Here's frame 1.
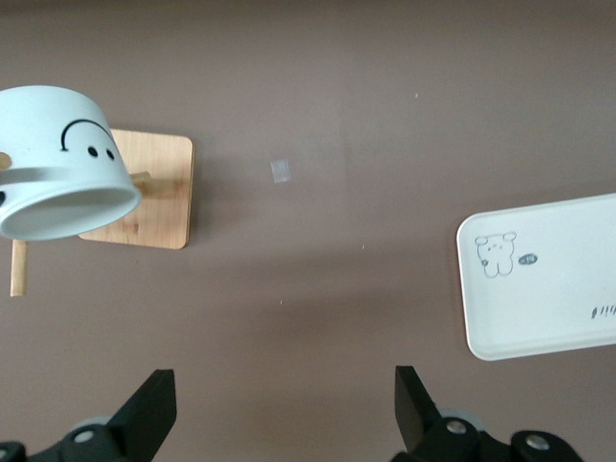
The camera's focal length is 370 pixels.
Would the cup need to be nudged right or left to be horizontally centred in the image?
Right.

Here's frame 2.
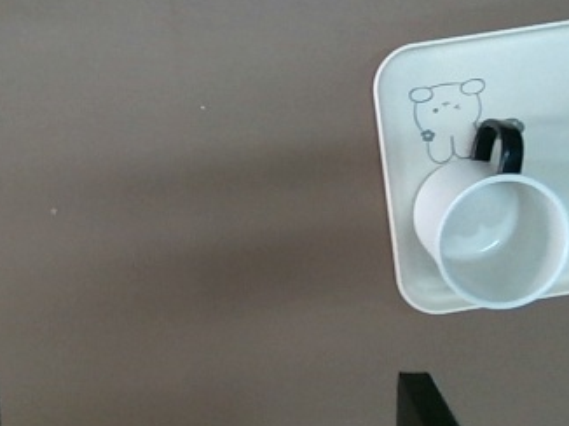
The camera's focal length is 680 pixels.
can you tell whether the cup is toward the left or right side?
Right.

